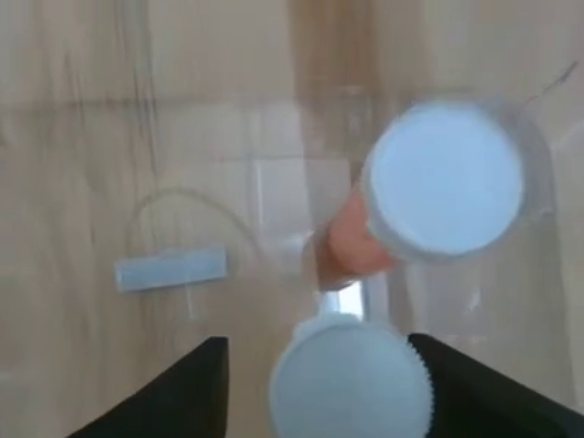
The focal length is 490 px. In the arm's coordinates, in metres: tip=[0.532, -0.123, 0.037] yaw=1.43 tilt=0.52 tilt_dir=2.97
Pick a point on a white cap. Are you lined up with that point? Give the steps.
White cap: pixel (350, 386)
Spot straight below the gripper: (305, 354)
Offset right in the image: about 0.003 m
Offset up in the image: about -0.005 m
Image right, in the arm's axes = (cos(yaw), sin(yaw)) = (cos(1.43), sin(1.43)) = (0.140, 0.990)
Image up, in the arm's axes = (-sin(yaw), cos(yaw)) = (-0.990, 0.140)
Move = offset right * image right + offset up * image up = 0.003 * (0.140, 0.990) + (-0.005) * (-0.990, 0.140) = (0.005, 0.002) m
Target = tip + move = (0.532, -0.123) + (0.005, 0.002) = (0.537, -0.121) m
Distance to move = sqrt(0.005^2 + 0.002^2) = 0.005 m
Lined up (within 0.02 m)? 0.005 < 0.02, so yes
